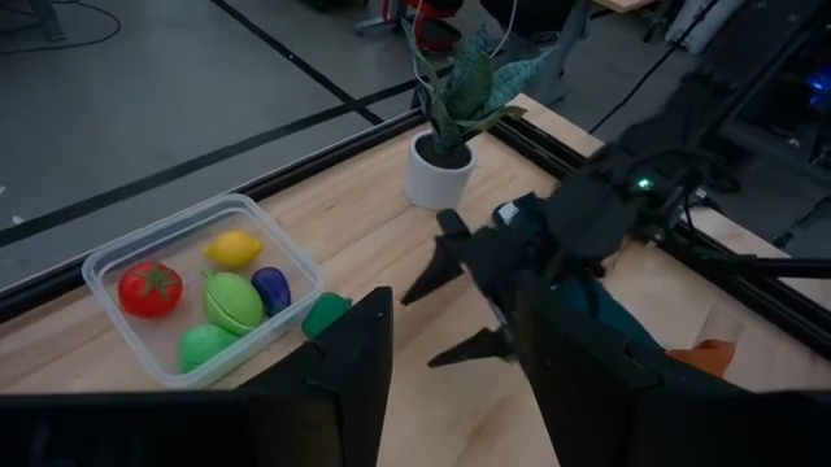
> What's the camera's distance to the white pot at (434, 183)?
58.2 cm from the camera.
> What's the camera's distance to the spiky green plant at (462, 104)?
51.2 cm from the camera.
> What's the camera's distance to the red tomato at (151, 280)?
40.3 cm from the camera.
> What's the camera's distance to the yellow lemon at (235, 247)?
46.2 cm from the camera.
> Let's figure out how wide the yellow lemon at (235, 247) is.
Looks like 4.3 cm.
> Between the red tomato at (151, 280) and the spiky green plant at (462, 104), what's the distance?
They're about 38.9 cm apart.
